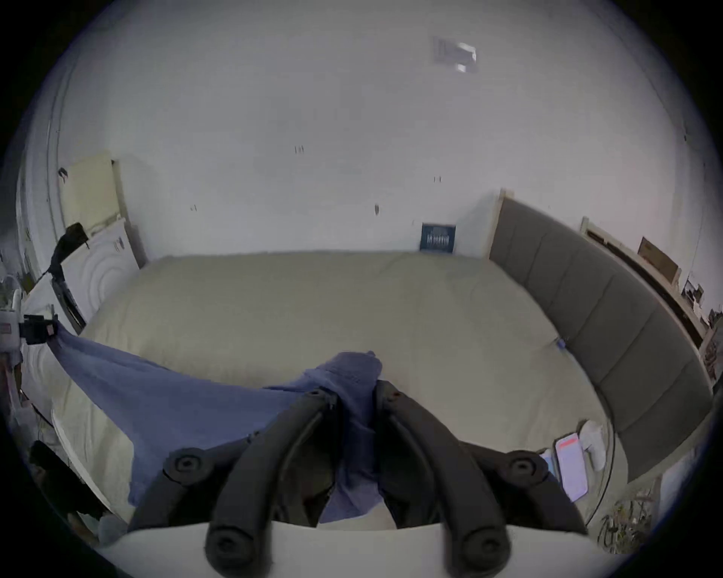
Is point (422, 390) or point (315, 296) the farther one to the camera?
point (315, 296)

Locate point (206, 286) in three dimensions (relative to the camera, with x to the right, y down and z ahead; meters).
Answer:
(-0.622, -0.010, 0.717)

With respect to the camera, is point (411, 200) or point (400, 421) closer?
point (400, 421)

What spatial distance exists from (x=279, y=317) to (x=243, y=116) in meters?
0.908

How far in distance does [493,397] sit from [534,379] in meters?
0.131

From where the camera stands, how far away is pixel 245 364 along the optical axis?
44.3 cm

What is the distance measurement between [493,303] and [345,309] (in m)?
0.482

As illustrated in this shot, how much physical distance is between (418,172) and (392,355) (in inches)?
30.90

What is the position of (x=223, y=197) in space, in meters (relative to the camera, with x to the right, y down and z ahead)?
(-0.690, -0.460, 0.859)

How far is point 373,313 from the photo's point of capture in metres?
0.607

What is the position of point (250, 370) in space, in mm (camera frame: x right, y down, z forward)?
(-257, 188, 430)

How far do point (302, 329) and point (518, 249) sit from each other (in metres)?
0.855

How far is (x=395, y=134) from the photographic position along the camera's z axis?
74.5 cm

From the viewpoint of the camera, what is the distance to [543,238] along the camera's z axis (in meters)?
0.564

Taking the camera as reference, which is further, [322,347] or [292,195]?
[292,195]

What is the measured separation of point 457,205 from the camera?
3.015 feet

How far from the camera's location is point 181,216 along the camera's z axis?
0.885 m

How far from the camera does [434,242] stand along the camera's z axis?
1029 mm

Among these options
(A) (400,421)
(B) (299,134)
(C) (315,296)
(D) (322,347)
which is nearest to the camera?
(A) (400,421)

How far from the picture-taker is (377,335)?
0.535 m

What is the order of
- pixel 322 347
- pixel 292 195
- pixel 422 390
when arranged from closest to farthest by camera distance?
pixel 422 390 → pixel 322 347 → pixel 292 195

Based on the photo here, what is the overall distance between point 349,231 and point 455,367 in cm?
76.7

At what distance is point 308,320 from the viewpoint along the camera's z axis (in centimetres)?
58.1
